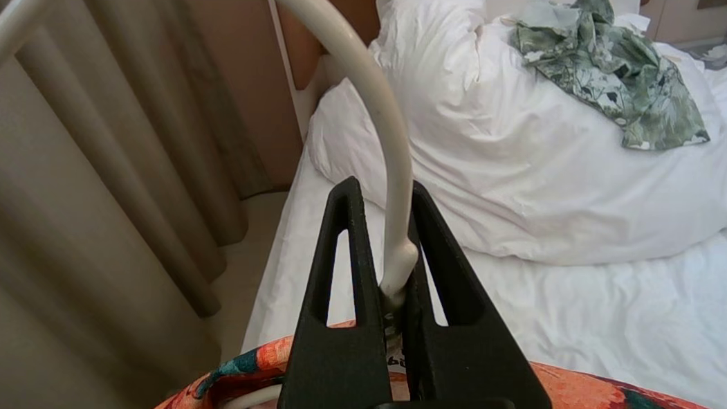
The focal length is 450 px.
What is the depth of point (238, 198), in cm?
231.0
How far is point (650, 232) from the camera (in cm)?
88.2
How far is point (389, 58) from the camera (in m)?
1.063
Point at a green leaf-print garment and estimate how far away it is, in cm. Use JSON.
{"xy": [589, 54], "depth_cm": 86.7}
